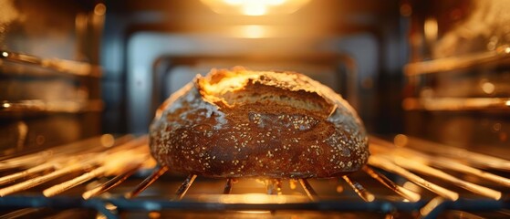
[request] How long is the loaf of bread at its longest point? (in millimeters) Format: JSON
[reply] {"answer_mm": 220}
